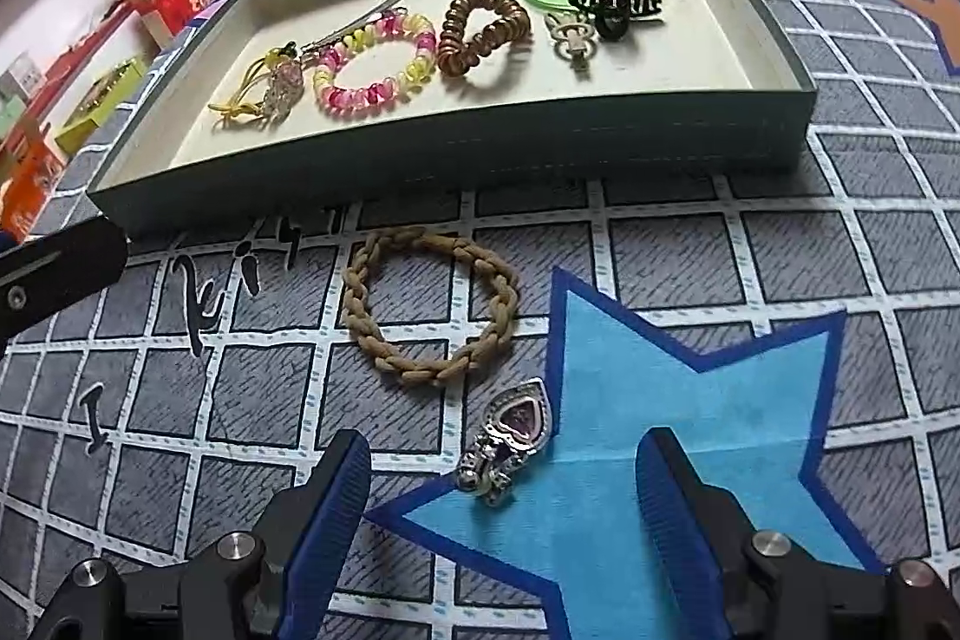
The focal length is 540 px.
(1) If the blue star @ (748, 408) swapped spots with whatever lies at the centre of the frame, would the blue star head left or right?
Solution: Left
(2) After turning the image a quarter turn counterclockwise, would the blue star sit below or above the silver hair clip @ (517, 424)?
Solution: Above
